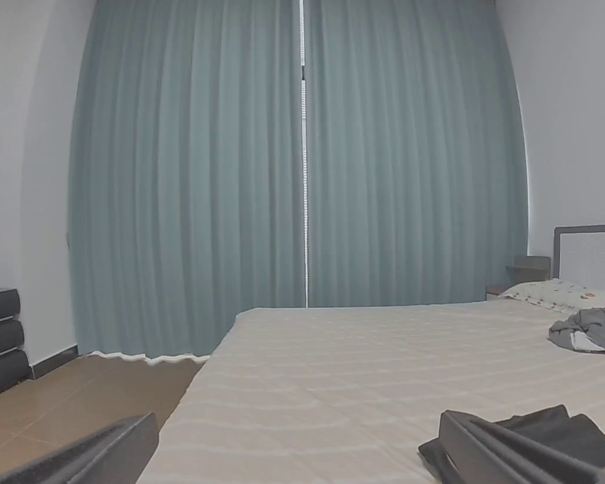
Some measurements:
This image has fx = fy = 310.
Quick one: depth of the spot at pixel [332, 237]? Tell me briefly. 1.96 m.
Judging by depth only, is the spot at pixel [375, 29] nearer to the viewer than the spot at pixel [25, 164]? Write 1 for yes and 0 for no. 0
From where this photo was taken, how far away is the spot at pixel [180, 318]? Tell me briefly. Somewhere near 1.91 m.
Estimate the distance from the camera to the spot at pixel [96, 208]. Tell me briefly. Maybe 1.88 m.
